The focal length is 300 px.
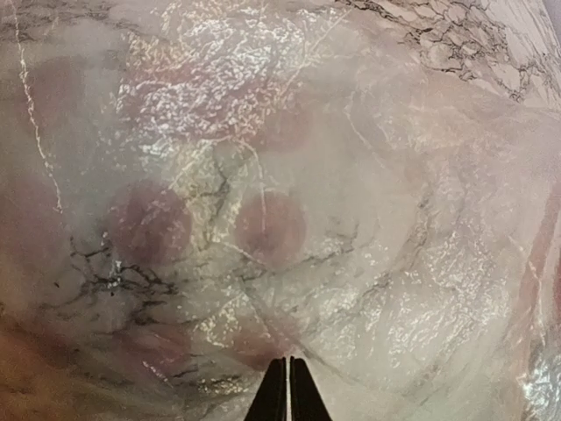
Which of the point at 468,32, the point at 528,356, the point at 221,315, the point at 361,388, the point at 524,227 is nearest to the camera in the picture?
the point at 221,315

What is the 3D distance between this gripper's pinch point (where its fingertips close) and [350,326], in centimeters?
3.6

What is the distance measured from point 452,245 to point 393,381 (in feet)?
0.264

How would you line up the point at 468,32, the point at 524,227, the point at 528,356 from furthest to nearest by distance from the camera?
the point at 528,356, the point at 524,227, the point at 468,32

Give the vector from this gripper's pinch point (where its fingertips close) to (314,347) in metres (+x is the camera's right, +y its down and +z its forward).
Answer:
(0.010, -0.001, 0.017)

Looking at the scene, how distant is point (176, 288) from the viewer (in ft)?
0.289

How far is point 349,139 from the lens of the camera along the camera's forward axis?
11.5 cm

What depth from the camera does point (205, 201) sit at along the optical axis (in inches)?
3.62

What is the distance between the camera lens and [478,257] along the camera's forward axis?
160mm

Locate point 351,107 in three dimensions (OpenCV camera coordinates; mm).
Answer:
(27, -45, 116)

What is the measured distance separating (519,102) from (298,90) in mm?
240

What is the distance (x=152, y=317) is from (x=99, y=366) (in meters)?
0.027

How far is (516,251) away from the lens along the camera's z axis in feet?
0.625

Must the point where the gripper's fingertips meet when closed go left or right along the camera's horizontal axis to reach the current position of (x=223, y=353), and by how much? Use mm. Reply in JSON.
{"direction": "left", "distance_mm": 23}

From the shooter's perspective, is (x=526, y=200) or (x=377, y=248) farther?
(x=526, y=200)

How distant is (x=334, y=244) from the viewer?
4.42 inches

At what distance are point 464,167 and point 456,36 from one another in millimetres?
98

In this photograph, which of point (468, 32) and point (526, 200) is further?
point (526, 200)

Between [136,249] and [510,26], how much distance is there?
1.276ft

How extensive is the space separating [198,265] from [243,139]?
44 mm

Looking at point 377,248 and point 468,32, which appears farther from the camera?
point 468,32

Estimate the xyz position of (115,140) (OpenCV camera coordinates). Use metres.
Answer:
(-0.053, -0.023, 0.079)

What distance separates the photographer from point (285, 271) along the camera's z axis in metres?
0.104

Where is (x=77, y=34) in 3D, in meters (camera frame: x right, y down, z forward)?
(-0.071, -0.062, 0.070)

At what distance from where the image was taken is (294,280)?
105 mm

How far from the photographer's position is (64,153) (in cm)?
7.2

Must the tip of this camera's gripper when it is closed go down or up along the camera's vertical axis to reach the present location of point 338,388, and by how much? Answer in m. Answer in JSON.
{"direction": "down", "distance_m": 0.024}
